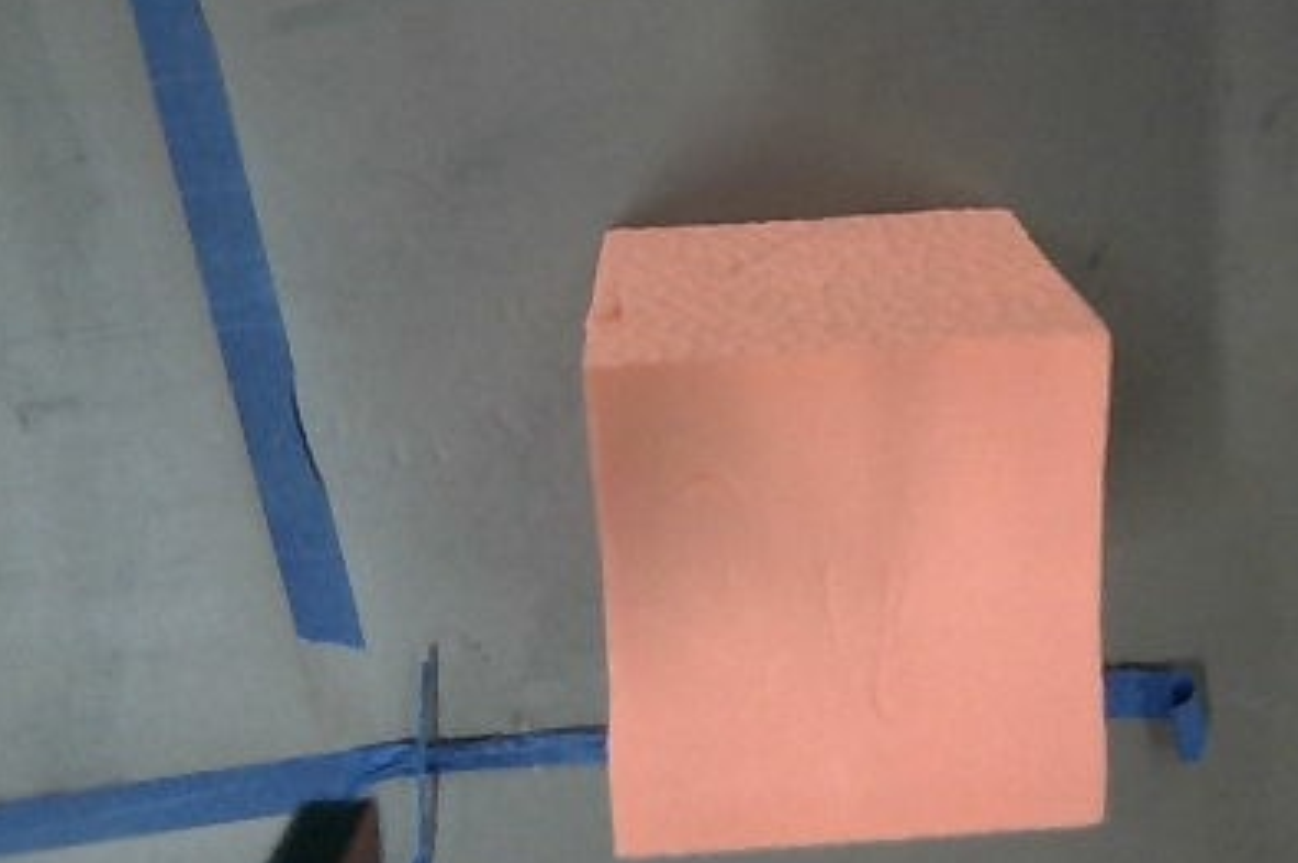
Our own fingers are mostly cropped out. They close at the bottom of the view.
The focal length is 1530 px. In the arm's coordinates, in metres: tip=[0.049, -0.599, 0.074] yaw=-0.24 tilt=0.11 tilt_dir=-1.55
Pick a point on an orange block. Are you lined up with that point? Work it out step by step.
Orange block: at (845, 416)
Going straight down, the gripper lands at: (823, 736)
Error right in the image ≈ 0.003 m
Error up in the image ≈ 0.040 m
Image right, in the arm's axes = (cos(yaw), sin(yaw)) = (cos(-0.24), sin(-0.24)) = (0.971, -0.238)
Image up, in the arm's axes = (-sin(yaw), cos(yaw)) = (0.238, 0.971)
Move = error right × image right + error up × image up = 0.003 × (0.971, -0.238) + 0.040 × (0.238, 0.971) = (0.012, 0.038) m
New position = tip + move = (0.049, -0.599) + (0.012, 0.038) = (0.061, -0.561) m
Distance to move = √(0.012² + 0.038²) = 0.040 m
Lined up (within 0.02 m)? 0.040 ≥ 0.02, so no
